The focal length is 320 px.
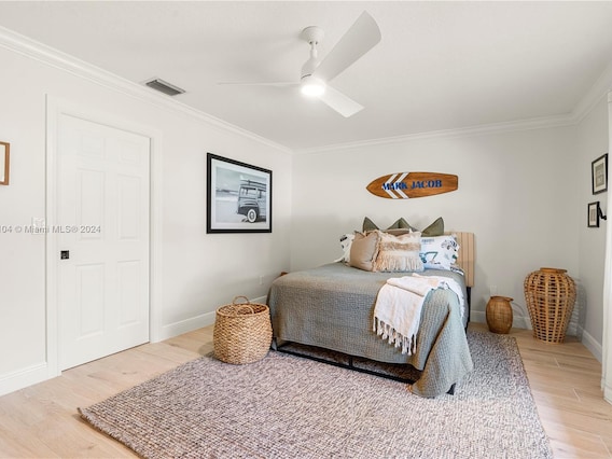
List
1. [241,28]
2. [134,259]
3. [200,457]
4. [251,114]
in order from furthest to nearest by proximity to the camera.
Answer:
[251,114] > [134,259] > [241,28] > [200,457]

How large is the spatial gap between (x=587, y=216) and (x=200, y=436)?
379cm

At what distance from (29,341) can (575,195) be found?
16.5 feet

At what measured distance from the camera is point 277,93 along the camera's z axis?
2.93 metres

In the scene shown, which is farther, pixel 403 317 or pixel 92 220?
pixel 92 220

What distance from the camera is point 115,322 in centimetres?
279

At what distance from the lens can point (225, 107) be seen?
10.8 ft

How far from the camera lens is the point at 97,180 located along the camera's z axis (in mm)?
2631

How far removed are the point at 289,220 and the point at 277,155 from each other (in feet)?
3.31

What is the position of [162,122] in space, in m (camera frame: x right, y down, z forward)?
(-1.39, -1.04, 3.12)

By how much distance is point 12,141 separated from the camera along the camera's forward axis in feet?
7.04

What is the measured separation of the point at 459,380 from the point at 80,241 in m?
2.93

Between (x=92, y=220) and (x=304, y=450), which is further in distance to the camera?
(x=92, y=220)

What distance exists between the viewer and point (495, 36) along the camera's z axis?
203 cm

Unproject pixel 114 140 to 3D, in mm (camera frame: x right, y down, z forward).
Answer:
(-1622, -755, 2744)

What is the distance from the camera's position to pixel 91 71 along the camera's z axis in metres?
2.49

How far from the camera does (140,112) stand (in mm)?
2927

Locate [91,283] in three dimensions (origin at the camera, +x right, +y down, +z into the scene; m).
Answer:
(-1.73, 0.44, 2.61)

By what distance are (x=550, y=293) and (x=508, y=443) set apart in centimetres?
203

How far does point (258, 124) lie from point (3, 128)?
2.30 meters

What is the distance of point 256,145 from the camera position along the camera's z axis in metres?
4.36

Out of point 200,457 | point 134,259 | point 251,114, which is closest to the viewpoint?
point 200,457

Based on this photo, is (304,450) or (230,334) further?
(230,334)
